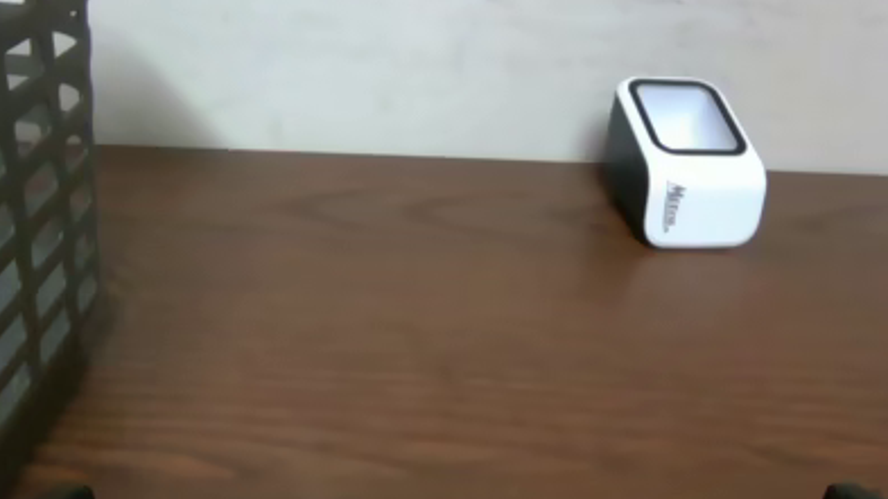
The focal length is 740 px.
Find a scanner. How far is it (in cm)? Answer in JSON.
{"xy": [690, 163], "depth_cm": 49.3}
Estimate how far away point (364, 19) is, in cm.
55.1
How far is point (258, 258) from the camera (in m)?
0.457
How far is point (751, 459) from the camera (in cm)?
34.6
